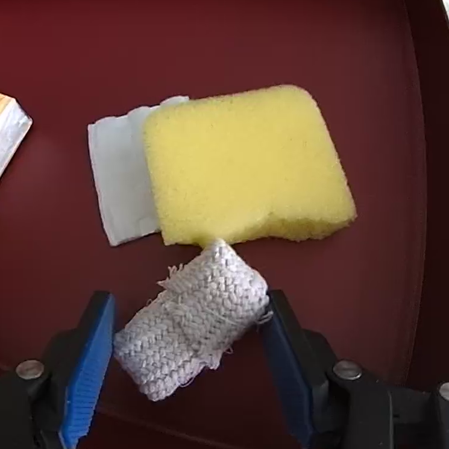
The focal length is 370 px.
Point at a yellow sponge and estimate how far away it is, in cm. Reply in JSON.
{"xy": [240, 167], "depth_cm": 12.1}
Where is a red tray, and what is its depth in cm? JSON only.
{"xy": [87, 23], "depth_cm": 19.5}
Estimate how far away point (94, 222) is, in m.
0.151
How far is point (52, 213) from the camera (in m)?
0.155
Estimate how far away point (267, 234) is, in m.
0.127
